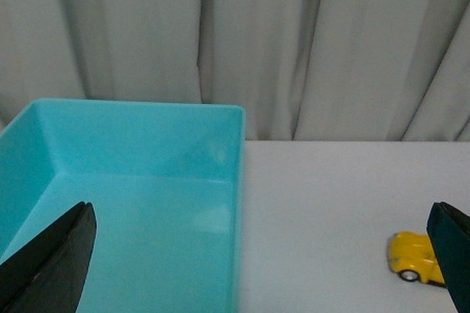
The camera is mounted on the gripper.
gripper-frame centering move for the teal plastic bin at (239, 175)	right by 1.0 centimetres and down by 15.5 centimetres
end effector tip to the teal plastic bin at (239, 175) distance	26.3 centimetres
